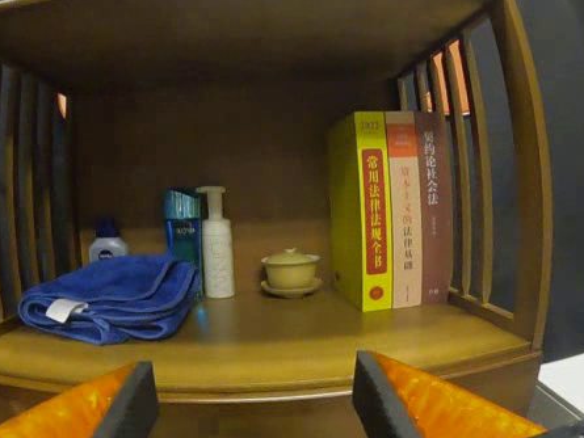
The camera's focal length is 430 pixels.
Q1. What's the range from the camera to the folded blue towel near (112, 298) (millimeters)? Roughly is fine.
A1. 416 millimetres

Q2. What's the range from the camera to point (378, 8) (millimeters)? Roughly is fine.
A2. 395 millimetres

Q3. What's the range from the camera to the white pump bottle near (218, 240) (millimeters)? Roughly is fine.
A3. 612 millimetres

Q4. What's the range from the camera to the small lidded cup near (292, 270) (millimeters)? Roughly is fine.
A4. 587 millimetres

